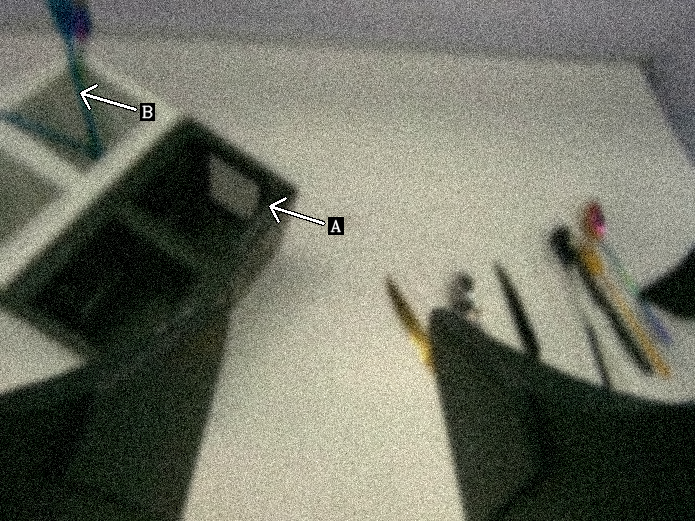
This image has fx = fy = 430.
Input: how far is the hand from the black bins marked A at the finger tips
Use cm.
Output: Around 19.4 cm to the black bins marked A.
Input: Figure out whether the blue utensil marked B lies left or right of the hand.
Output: The answer is left.
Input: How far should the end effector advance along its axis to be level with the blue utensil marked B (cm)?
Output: It's 23.1 cm.
